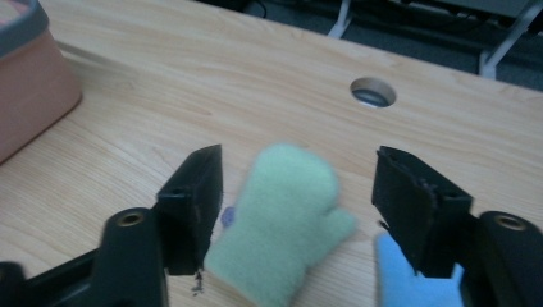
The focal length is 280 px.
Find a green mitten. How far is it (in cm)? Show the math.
Position in the image: (291, 225)
Opposite edges: (238, 289), (327, 163)
Span in the image = √((327 − 238)² + (289 − 163)²) = 154 px
Actual span ≈ 10.5 cm
Depth = focal length × actual span / span in the image = 280 × 10.5 / 154 = 19.1 cm
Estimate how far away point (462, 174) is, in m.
0.240
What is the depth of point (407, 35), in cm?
155.1
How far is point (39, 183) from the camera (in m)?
0.217
